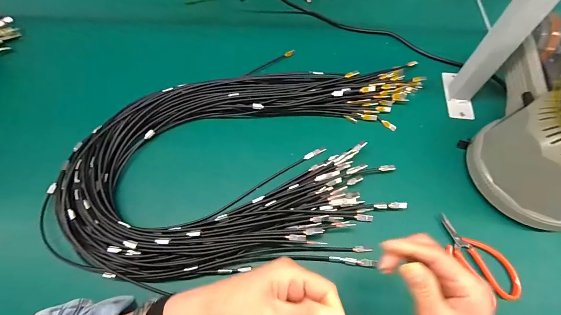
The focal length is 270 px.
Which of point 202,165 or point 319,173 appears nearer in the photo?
point 319,173

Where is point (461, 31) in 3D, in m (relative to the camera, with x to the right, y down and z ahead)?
(0.393, -0.273, 0.587)

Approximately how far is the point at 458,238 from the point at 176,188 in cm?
44.4

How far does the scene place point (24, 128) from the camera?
0.646 meters

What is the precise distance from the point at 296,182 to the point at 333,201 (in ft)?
0.184

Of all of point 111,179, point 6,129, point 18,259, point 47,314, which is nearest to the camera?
point 47,314

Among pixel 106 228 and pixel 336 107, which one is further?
pixel 336 107

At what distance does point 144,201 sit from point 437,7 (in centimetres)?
71.7

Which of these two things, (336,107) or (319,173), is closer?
(319,173)

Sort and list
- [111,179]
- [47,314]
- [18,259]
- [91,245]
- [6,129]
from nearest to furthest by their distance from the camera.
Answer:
[47,314] < [91,245] < [111,179] < [6,129] < [18,259]

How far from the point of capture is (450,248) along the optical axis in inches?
13.57

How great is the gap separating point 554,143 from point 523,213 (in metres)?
0.106

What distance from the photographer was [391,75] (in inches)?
18.00

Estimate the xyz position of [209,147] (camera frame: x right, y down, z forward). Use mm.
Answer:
(-141, -19, 541)

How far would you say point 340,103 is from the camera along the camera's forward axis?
1.457 feet

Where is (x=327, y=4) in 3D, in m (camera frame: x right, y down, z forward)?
(0.107, -0.343, 0.611)

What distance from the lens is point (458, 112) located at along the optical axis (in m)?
0.447

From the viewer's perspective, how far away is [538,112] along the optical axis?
31.5 centimetres

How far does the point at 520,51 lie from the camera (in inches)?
15.02

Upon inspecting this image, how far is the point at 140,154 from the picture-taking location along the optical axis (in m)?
0.445

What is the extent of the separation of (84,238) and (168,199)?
141mm

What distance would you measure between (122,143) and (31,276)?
821 millimetres

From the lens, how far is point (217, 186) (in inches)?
22.24
